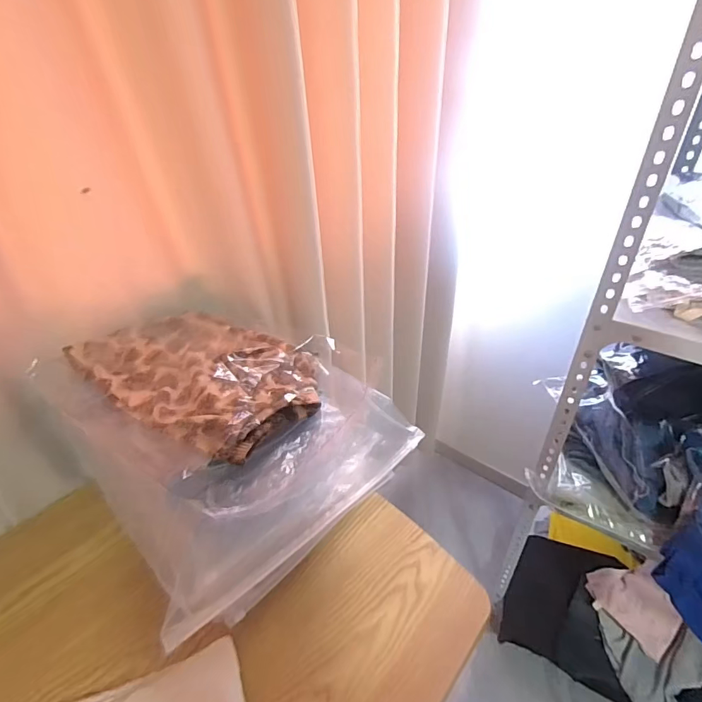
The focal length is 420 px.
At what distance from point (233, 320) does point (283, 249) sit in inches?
6.24

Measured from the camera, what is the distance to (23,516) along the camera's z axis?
2.151 ft

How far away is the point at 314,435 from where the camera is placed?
459 mm

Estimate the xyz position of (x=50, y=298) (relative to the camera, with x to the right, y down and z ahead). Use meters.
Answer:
(-0.405, -0.070, 0.563)

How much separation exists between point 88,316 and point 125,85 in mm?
313

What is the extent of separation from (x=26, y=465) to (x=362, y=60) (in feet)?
2.684

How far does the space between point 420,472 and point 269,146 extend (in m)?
1.449

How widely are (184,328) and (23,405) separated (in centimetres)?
23.8

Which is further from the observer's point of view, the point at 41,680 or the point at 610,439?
the point at 610,439

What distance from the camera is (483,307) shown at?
133.9 cm

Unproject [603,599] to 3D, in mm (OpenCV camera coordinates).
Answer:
(594, 585, 982)

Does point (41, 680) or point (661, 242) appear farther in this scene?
point (661, 242)

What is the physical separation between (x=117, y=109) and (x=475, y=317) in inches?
43.73

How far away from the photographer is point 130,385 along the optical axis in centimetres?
52.7

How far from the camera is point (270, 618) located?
1.662ft

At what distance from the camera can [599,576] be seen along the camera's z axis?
102.8 cm

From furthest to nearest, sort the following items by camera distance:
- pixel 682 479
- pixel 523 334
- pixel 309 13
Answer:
pixel 523 334 > pixel 682 479 > pixel 309 13

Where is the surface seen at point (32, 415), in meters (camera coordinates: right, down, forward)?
(-0.460, 0.093, 0.602)

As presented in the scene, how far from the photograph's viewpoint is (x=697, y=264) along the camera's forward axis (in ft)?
1.896

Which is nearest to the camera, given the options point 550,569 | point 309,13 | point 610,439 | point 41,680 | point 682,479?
point 41,680

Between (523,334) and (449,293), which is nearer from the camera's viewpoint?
(449,293)

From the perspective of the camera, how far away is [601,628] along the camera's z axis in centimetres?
98.5

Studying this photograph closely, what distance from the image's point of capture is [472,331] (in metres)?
1.393
